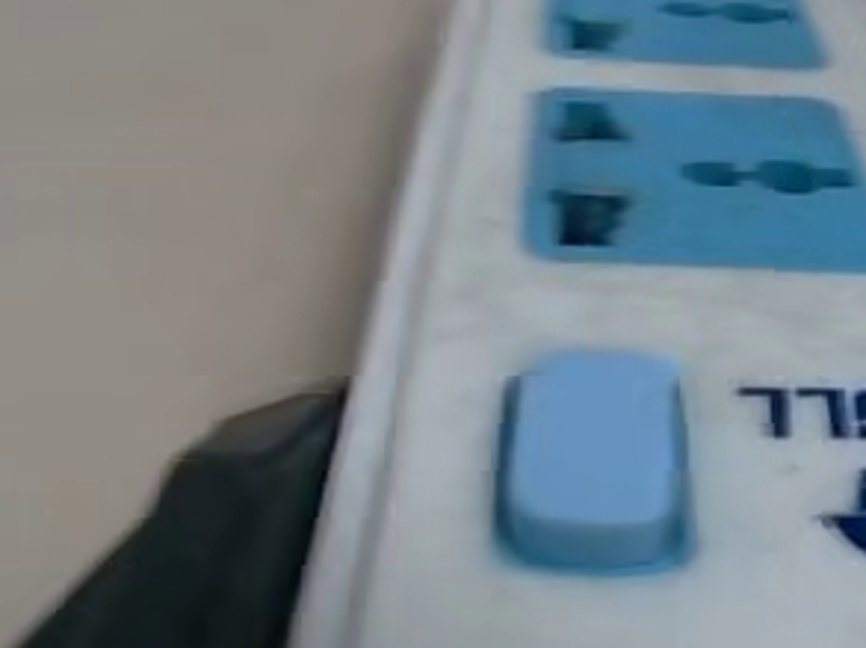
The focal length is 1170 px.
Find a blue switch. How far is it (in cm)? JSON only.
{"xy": [592, 460], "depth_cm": 7.8}
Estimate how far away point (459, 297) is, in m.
0.100
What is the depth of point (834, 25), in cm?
15.1
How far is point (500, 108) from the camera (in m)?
0.131
